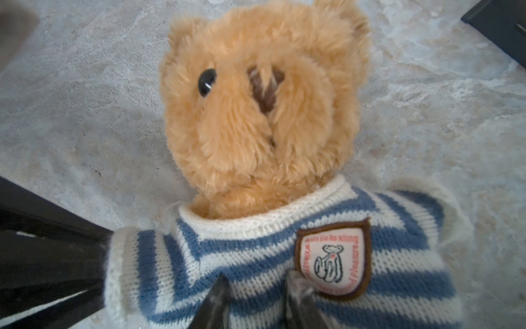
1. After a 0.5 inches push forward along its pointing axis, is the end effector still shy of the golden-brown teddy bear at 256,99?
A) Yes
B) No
A
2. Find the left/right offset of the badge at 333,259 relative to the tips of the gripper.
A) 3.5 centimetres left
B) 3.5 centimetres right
B
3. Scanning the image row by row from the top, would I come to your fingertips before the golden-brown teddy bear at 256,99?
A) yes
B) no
B
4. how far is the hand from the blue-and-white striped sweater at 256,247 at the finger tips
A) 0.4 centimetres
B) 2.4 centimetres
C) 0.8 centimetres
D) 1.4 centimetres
B
